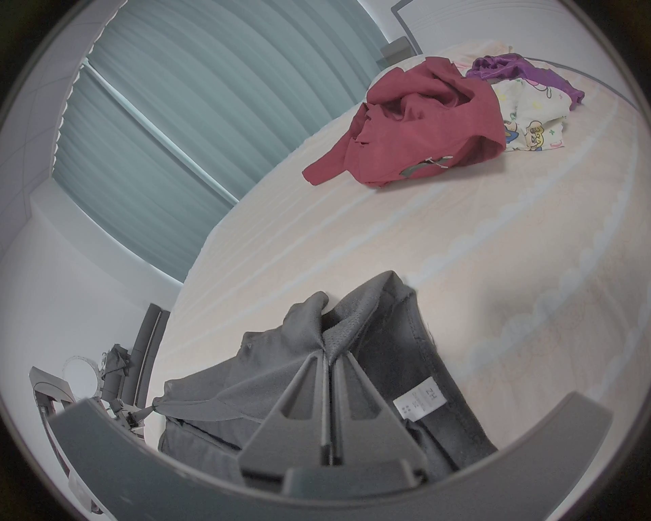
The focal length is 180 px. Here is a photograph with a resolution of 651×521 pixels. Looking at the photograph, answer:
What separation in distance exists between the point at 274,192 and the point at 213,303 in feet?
1.38

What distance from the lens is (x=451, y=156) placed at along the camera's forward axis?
0.13m

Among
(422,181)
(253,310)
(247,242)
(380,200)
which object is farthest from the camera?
(247,242)

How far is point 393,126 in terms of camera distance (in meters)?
0.16

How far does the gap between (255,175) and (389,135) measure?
1.46 metres

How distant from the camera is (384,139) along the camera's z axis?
0.565ft

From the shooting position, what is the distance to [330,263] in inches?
8.42

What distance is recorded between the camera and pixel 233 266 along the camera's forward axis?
1.428 feet

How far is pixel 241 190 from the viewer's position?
1404 mm

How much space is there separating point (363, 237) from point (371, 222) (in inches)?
0.91

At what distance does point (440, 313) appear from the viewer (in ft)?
0.37

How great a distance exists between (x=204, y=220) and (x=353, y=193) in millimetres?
1851

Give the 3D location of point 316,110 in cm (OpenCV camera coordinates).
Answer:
(-6.0, -108.6, 103.6)

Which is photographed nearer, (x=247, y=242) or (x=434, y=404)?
(x=434, y=404)

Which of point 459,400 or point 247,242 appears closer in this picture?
point 459,400

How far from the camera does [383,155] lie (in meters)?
0.18

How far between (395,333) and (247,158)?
62.04 inches

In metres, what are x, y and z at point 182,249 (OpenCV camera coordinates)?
(-1.756, -0.132, 1.789)

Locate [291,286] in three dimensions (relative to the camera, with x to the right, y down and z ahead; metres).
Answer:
(-0.047, 0.036, 0.237)

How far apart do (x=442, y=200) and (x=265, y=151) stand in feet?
4.76

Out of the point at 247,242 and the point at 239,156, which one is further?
the point at 239,156

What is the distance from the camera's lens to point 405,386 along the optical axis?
9.5 cm

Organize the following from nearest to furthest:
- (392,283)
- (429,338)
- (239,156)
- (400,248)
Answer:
(429,338), (392,283), (400,248), (239,156)
